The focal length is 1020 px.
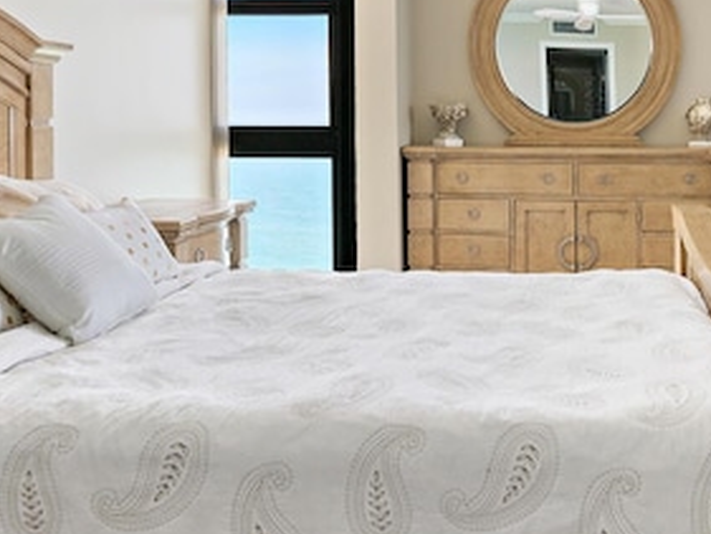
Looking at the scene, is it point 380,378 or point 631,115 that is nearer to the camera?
point 380,378

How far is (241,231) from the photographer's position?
4.45m

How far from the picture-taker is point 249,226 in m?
5.79

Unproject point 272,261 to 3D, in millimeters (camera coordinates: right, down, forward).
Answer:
(-453, -36, 5831)

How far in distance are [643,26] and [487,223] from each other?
4.94 ft

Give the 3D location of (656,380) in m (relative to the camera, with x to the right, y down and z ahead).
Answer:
(0.54, 0.20, 1.80)

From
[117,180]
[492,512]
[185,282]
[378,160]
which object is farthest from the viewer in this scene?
[378,160]

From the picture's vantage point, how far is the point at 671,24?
18.4ft

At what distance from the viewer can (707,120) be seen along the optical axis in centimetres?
549

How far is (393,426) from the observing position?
1.63 meters

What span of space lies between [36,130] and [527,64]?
3168mm

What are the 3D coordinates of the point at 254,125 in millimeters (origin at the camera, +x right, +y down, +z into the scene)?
(-549, -786, 5708)

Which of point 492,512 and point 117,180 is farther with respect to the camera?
point 117,180

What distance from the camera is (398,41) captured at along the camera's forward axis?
5.31m

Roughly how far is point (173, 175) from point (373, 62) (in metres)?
1.17

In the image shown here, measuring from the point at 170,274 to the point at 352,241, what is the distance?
2.85 m

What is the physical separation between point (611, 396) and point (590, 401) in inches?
1.9

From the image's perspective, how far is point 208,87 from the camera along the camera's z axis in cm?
552

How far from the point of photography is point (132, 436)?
5.47 ft

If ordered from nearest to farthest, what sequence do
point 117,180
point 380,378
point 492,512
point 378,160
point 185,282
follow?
point 492,512 < point 380,378 < point 185,282 < point 117,180 < point 378,160

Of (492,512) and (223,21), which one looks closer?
(492,512)

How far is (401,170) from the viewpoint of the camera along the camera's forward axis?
545cm

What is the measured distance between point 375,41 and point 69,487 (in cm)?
394
